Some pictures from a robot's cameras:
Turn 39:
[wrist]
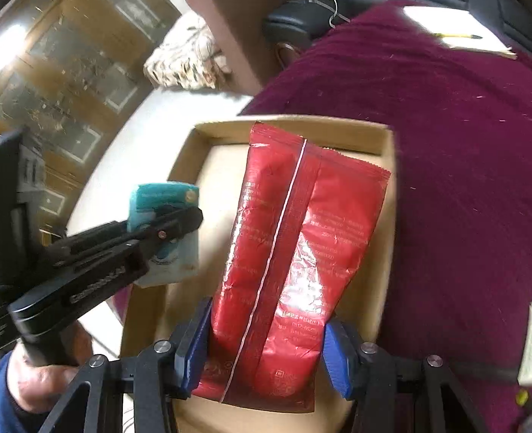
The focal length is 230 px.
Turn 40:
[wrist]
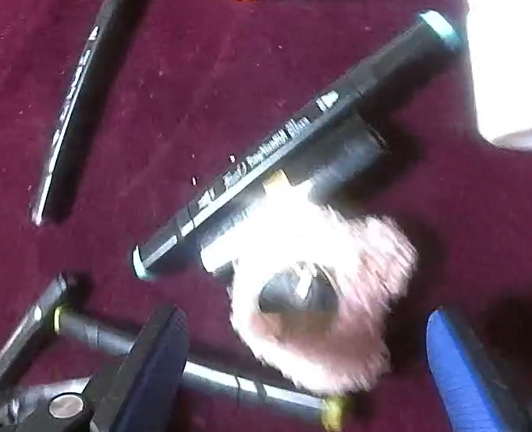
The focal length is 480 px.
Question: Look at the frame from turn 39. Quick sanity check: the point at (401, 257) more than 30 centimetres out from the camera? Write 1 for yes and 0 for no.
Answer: 0

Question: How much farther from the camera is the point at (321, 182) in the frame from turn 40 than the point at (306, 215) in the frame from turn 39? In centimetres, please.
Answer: 5.4 centimetres

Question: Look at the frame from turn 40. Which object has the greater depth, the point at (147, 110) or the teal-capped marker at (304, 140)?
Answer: The point at (147, 110)

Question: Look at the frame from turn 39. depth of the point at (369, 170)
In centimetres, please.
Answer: 9.4 centimetres

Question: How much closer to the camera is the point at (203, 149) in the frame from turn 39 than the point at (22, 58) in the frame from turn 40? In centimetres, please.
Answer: 4.3 centimetres

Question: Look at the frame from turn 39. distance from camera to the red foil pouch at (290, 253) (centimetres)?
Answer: 9.3 centimetres

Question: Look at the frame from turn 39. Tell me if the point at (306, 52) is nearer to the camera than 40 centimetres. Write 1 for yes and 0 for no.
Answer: 1

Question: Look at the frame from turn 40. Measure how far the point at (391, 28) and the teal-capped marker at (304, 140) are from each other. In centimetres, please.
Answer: 5.2 centimetres

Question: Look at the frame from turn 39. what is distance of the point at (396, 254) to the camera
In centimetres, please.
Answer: 15.8 centimetres

